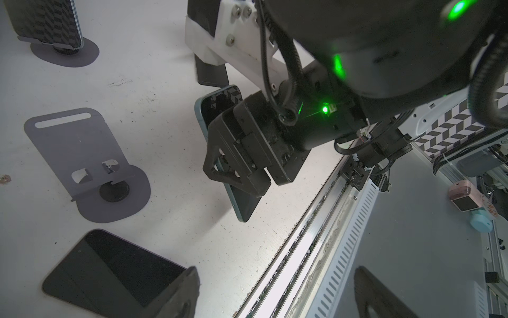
Please report the left/right offset of the dark phone at x=110, y=277 from the gripper. Use centimetres.
20.2 centimetres left.
how much to nudge the hand left or right for the grey phone stand at x=73, y=139
Use centimetres.
22.3 centimetres left.
Still short of the grey phone stand at x=73, y=139 after the jaws advance 30 centimetres straight ahead?
No.
Along the approach vector, what's the offset from the TCP to the dark phone at x=110, y=277, in centimetres?
8.1 centimetres.
Give the vertical distance between the gripper's pointing direction and the grey phone stand at x=73, y=139 in the hand-mounted camera view. Use centimetres.
2.4 centimetres up.
